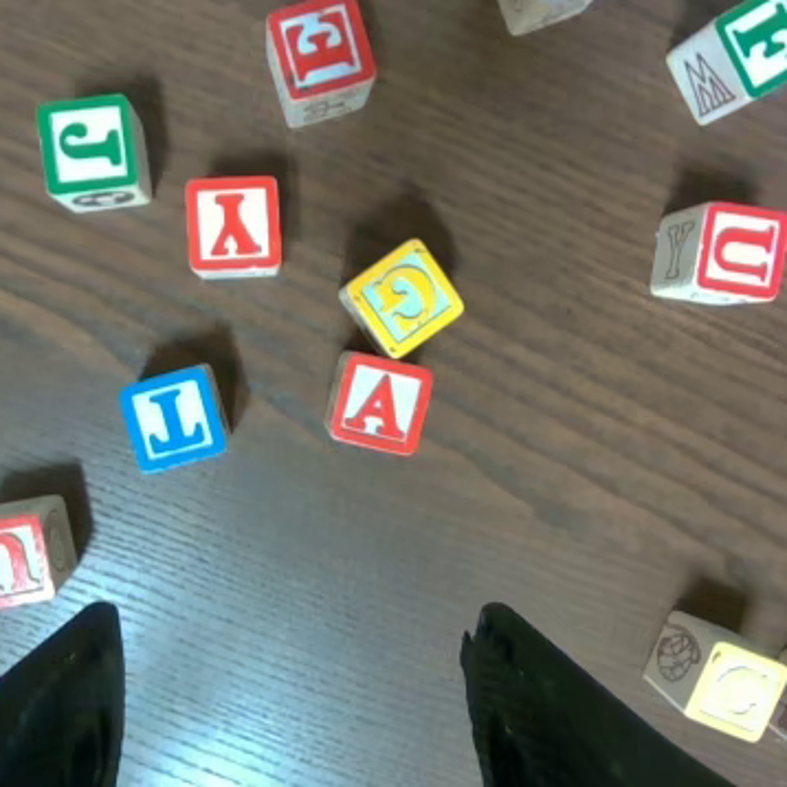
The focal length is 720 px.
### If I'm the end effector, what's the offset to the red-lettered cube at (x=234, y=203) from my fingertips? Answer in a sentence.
I'd say 1.8 cm to the left, 2.5 cm up and 16.7 cm forward.

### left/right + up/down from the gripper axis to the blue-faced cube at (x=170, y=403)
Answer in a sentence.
The sideways and vertical offset from the gripper's axis to the blue-faced cube at (x=170, y=403) is 4.0 cm to the left and 3.6 cm down.

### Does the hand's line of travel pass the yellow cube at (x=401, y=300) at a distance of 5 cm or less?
yes

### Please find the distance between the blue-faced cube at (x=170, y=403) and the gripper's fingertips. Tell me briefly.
My estimate: 15.2 cm.

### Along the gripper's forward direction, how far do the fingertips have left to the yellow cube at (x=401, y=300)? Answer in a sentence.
That'd be 15.7 cm.

